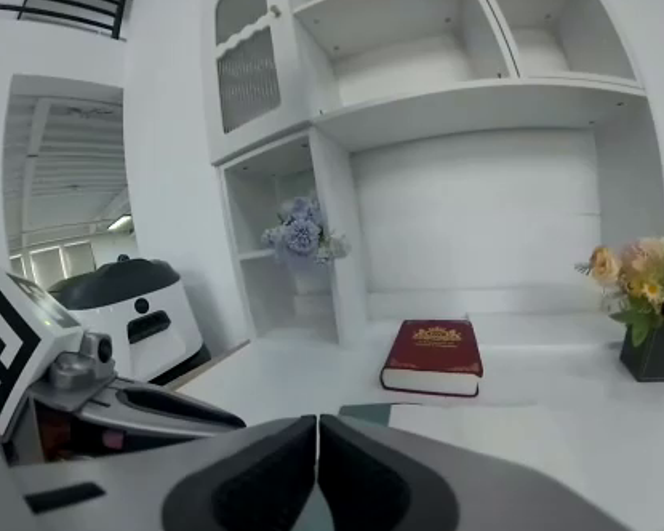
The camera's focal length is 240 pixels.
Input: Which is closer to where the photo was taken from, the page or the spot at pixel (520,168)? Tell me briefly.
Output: The page, by the look of it.
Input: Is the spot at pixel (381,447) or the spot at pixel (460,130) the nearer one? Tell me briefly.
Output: The spot at pixel (381,447) is in front.
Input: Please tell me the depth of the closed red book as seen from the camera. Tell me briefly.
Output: 38.4 cm or so.
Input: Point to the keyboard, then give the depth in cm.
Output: I can't see the keyboard here.
